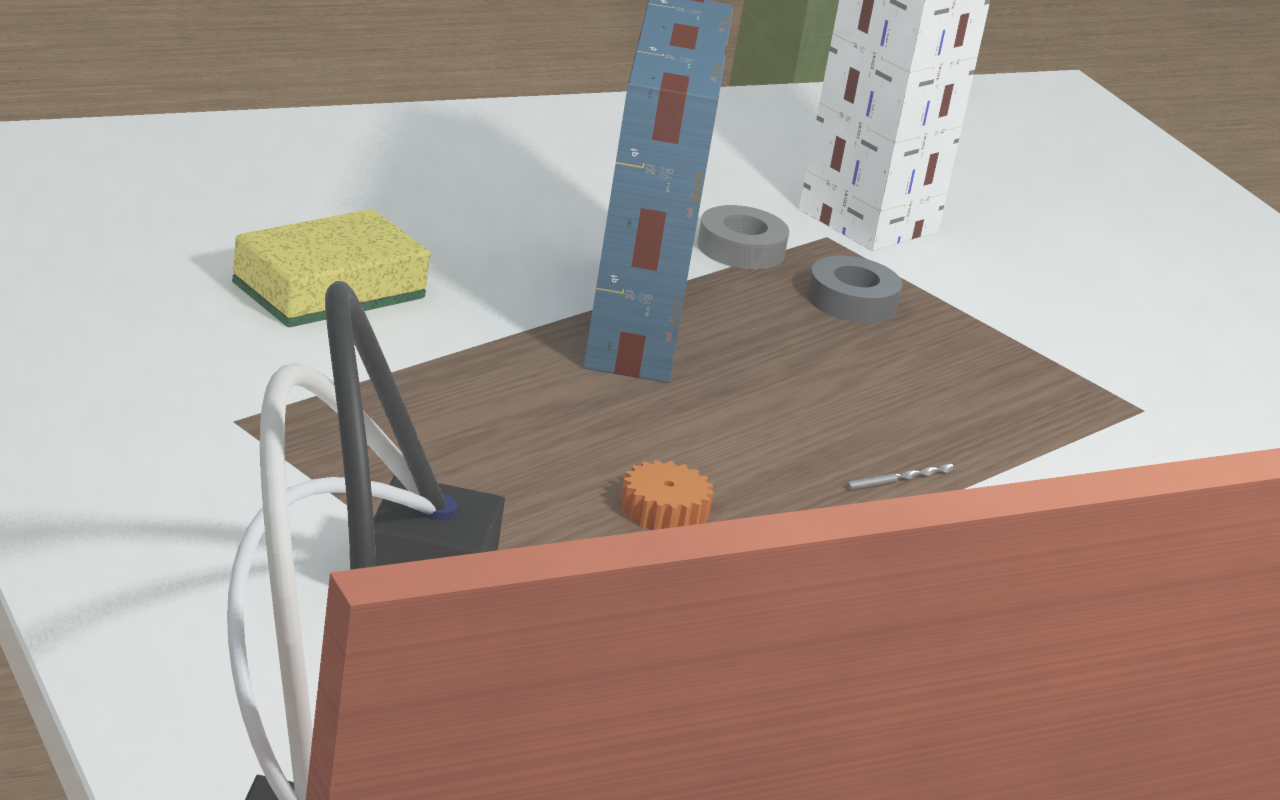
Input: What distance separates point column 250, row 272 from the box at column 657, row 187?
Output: Roughly 0.27 m.
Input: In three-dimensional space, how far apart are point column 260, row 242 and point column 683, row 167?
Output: Straight line: 0.28 m.
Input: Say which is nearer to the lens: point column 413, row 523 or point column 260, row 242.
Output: That's point column 413, row 523.
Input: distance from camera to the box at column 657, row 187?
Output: Somewhere near 1.60 m.
